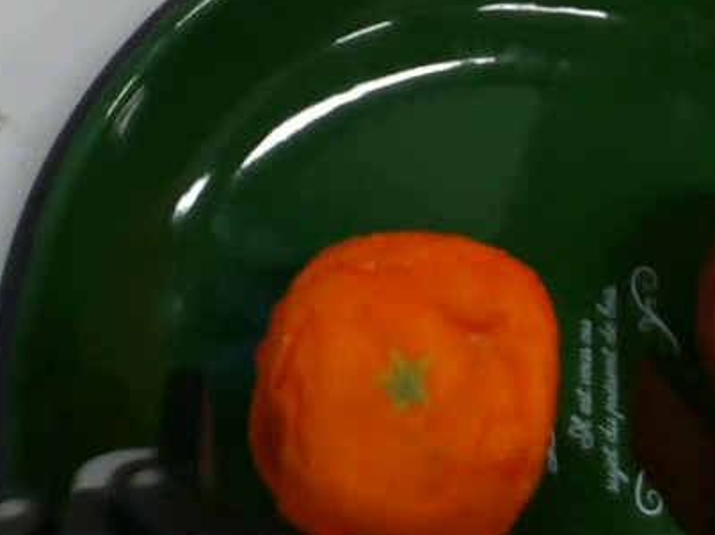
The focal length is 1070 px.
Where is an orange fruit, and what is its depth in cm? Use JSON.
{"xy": [408, 356], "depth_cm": 17.6}
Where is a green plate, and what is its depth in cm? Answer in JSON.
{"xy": [541, 61], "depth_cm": 24.4}
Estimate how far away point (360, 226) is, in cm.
23.5
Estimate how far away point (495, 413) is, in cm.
17.3
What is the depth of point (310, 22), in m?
0.235
